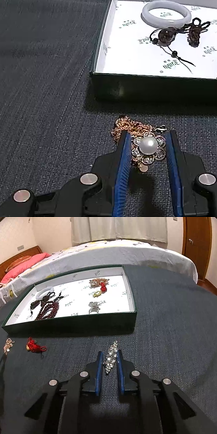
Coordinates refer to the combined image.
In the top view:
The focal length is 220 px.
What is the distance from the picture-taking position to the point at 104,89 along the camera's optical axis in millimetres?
178

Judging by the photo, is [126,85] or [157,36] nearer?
[126,85]

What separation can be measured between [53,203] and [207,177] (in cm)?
6.0

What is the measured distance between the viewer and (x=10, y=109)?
0.193m

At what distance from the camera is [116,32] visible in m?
0.257

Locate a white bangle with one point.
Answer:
(166, 14)

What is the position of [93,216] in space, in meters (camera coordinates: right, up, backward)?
(-0.007, -0.038, -0.071)

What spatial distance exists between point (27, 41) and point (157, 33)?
16.5 cm

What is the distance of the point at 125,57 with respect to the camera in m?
0.227

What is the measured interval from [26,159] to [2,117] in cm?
5.1

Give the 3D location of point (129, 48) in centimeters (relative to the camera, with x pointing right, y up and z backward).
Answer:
(2.2, 6.6, -23.7)

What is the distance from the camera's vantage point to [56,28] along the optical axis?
0.882ft

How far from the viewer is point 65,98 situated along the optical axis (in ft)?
0.652

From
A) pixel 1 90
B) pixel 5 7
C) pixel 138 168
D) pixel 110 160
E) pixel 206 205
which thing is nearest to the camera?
pixel 206 205

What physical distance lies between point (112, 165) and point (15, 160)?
0.339 ft

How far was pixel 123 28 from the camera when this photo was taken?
0.263 meters

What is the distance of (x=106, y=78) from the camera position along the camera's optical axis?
16.7cm

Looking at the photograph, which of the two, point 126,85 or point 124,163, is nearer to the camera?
point 124,163

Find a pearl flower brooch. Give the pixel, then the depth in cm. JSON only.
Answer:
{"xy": [148, 148], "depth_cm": 12.3}
